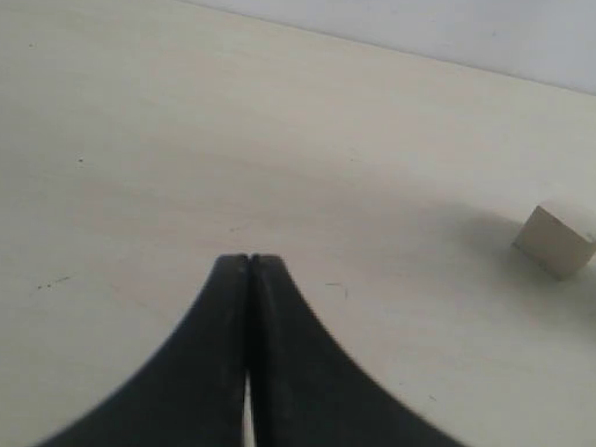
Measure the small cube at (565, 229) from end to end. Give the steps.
Physical size ≈ 5.0 cm
Edge pixels: (540, 264), (582, 207)
Size in the image = √((582 - 540)² + (264 - 207)²) = 71 px
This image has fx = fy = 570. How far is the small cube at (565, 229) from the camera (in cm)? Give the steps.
Depth = focal length × physical size / size in the image = 570 × 5.0 / 71 = 40.1 cm
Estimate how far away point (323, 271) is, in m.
0.369
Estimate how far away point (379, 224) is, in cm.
41.6
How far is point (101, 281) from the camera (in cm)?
33.2
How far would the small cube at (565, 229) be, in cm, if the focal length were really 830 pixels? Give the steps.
Depth = focal length × physical size / size in the image = 830 × 5.0 / 71 = 58.5 cm
